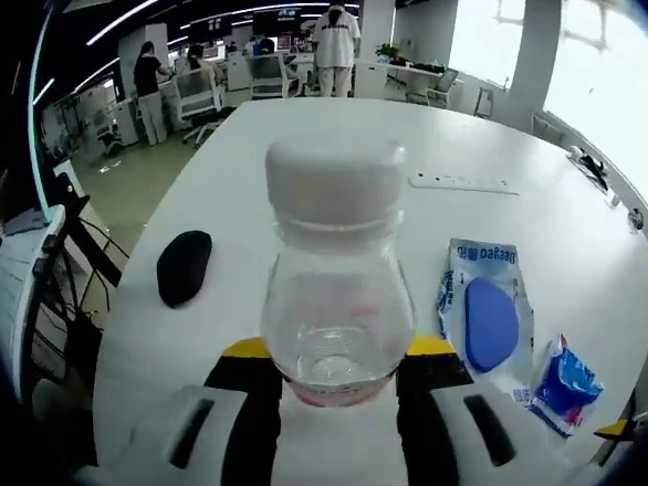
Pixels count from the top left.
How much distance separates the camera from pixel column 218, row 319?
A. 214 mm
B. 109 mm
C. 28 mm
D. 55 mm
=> A.
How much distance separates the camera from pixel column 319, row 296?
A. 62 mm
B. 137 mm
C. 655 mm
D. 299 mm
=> A.
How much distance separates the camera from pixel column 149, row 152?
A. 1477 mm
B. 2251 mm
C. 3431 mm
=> B.
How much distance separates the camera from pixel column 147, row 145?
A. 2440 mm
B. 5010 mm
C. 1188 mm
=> A.
